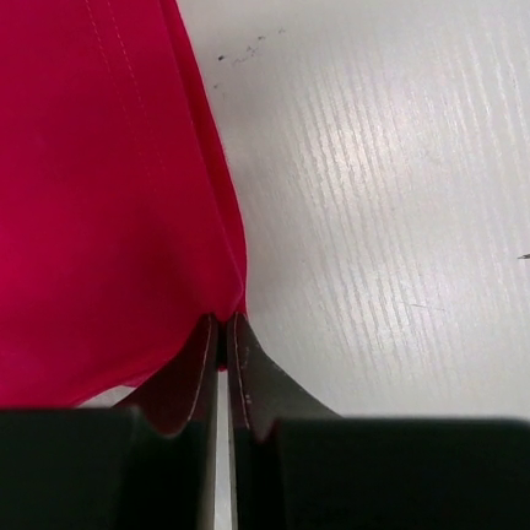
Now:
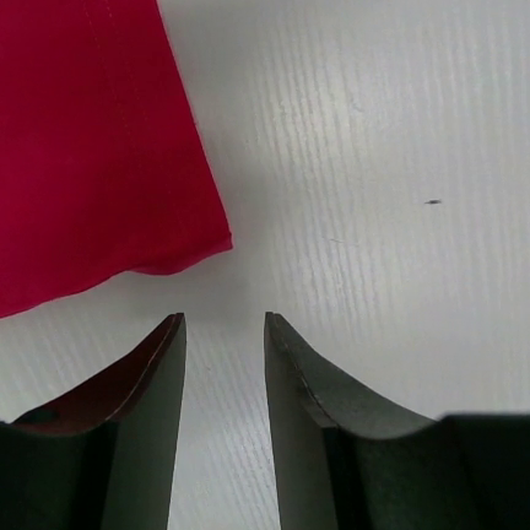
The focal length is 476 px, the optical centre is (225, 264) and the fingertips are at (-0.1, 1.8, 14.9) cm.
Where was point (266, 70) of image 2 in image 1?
[329, 126]
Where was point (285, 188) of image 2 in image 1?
[357, 251]
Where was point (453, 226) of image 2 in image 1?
out of view
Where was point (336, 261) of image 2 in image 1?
[420, 328]
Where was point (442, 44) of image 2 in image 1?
[525, 85]
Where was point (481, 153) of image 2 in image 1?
out of view
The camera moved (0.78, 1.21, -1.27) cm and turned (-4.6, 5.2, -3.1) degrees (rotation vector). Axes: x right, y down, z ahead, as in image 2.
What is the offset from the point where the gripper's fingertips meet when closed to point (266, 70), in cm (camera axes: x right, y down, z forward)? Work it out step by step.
In image 1: (329, 126)
Lens distortion: small
With the camera's turn undone = (329, 126) rotated by (4.6, -5.2, 3.1) degrees = (295, 91)
Shift in x = 295 - 266 = 29 px
Pixels from centre = 295 - 225 = 70 px
Depth = (focal length × move right - pixels from centre × move ahead) / shift = (476 × 0.78 - 70 × (-1.27)) / 29 = (371.28 - (-88.9)) / 29 = 460.18 / 29 = 15.9 cm
Right of the camera = (x - centre x) × depth / focal length = (266 - 225) × 15.9 / 476 = 1.4 cm
Down from the camera = (y - centre y) × depth / focal length = (70 - 264) × 15.9 / 476 = -6.5 cm
Offset = (right, down, depth) - fingertips = (1.4, -6.5, 15.9) - (-0.1, 1.8, 14.9) = (1.5, -8.3, 1.0) cm
Between the fingers? no
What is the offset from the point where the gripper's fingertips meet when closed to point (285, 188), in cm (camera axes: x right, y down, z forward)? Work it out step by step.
In image 1: (357, 251)
Lens distortion: small
With the camera's turn undone = (357, 251) rotated by (4.6, -5.2, 3.1) degrees = (314, 219)
Shift in y = 219 - 188 = 31 px
Pixels from centre = 219 - 264 = -45 px
Depth = (focal length × move down - pixels from centre × move ahead) / shift = (476 × 1.21 - (-45) × (-1.27)) / 31 = (575.96 - 57.15) / 31 = 518.81 / 31 = 16.7 cm
Right of the camera = (x - centre x) × depth / focal length = (285 - 225) × 16.7 / 476 = 2.1 cm
Down from the camera = (y - centre y) × depth / focal length = (188 - 264) × 16.7 / 476 = -2.7 cm
Offset = (right, down, depth) - fingertips = (2.1, -2.7, 16.7) - (-0.1, 1.8, 14.9) = (2.2, -4.5, 1.8) cm
Between the fingers? no
